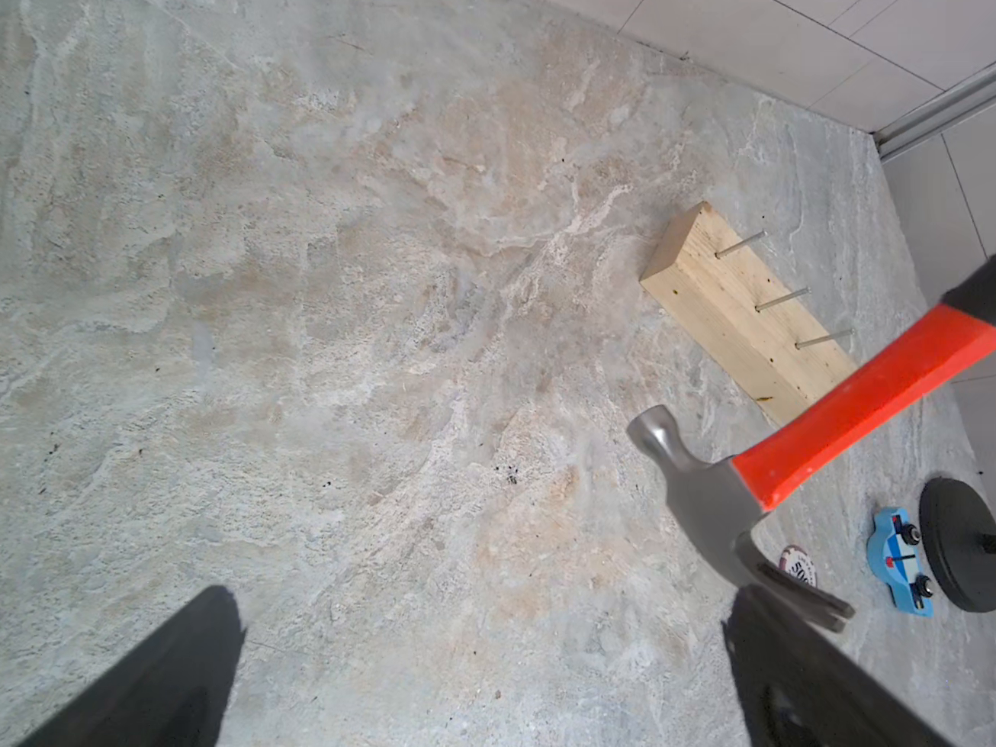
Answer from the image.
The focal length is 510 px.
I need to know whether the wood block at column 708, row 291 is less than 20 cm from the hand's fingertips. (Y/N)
N
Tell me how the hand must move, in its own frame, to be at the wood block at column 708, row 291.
17.1 cm right; 7.7 cm down; 29.4 cm forward
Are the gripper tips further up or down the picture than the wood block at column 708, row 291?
down
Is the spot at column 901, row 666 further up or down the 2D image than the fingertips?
down
